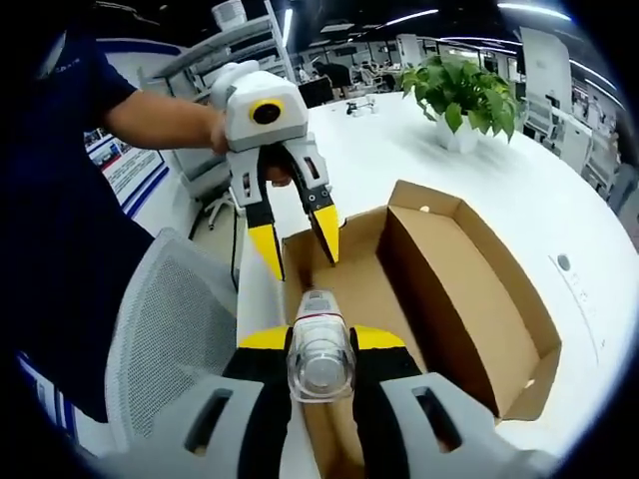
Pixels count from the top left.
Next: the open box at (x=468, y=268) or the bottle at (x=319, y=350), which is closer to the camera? the bottle
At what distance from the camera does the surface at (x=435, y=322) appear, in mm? 196 mm
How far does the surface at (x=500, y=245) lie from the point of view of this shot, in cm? 22.6 cm
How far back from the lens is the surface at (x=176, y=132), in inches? 8.3 in
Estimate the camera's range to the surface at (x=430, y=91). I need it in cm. 40.4 cm
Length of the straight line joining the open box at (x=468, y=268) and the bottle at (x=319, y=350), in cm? 23.1 cm
